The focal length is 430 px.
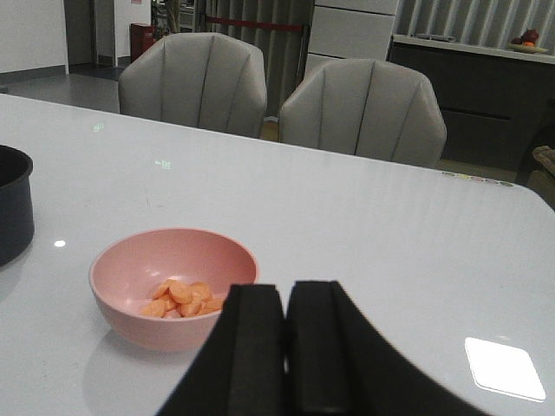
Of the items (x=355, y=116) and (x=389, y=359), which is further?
(x=355, y=116)

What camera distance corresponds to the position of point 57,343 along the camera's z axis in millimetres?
338

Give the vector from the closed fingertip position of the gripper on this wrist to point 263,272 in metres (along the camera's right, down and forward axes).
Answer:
(-0.016, 0.049, 0.347)

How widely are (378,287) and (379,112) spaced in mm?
913

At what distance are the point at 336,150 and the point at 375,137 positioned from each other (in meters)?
0.12

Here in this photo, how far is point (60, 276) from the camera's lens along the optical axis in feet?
1.36

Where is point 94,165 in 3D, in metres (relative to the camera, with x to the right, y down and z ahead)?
(-0.286, -0.051, 0.679)

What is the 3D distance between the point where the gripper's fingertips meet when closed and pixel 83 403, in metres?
0.24

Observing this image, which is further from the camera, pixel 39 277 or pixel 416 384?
pixel 39 277

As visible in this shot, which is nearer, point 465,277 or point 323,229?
point 465,277

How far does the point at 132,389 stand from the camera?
30.8 cm

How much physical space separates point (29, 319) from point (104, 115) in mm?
673

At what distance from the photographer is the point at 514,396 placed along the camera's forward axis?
1.133 ft

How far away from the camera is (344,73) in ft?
4.28

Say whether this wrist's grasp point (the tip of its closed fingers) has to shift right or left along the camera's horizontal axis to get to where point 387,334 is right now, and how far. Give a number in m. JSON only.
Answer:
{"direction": "right", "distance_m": 0.100}

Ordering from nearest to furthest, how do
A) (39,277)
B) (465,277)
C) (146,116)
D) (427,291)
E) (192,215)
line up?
(39,277), (427,291), (465,277), (192,215), (146,116)

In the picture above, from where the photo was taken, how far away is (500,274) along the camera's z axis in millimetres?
525

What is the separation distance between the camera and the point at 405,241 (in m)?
0.57

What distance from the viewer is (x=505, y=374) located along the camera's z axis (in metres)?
0.37

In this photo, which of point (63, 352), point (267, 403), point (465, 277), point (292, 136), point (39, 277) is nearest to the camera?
point (267, 403)

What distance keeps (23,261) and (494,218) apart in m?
0.65

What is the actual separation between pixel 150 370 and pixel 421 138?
1050 mm

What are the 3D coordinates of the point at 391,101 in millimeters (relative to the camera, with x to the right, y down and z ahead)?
(344, -284, 1266)

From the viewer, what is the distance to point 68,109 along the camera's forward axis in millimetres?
954

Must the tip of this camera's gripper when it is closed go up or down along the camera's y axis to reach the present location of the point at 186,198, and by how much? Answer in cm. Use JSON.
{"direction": "up", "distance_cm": 3.1}

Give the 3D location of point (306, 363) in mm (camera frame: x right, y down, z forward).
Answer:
(6, 31, 79)

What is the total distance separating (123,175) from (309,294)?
0.61m
